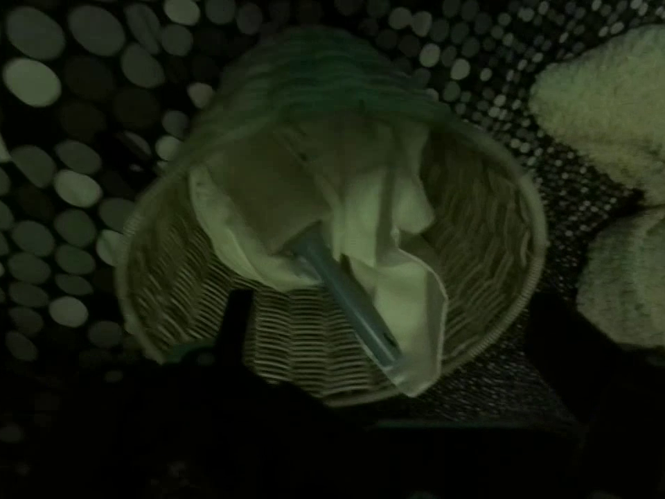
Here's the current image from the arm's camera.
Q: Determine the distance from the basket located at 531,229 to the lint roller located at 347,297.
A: 15.4 centimeters.
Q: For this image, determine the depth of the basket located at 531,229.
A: 33.1 centimeters.
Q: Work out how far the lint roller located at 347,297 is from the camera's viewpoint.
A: 42.2 centimeters.
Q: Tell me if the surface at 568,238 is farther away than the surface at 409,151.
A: Yes.
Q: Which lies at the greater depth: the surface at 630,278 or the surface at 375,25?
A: The surface at 630,278.
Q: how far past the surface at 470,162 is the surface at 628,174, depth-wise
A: 25.5 centimeters.
